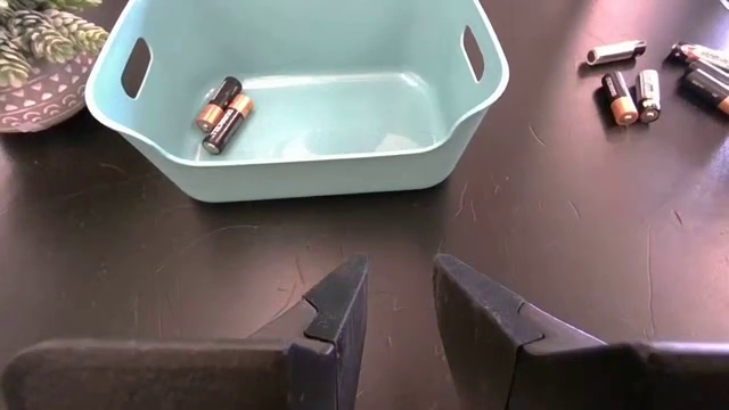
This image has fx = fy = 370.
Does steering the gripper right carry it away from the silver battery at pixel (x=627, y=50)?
No
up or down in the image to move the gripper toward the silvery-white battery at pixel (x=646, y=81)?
up
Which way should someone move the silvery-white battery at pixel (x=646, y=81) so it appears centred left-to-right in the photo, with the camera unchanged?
left
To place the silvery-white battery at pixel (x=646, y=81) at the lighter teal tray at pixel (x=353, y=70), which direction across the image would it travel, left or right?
left
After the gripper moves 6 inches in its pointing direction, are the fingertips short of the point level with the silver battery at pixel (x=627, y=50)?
Yes
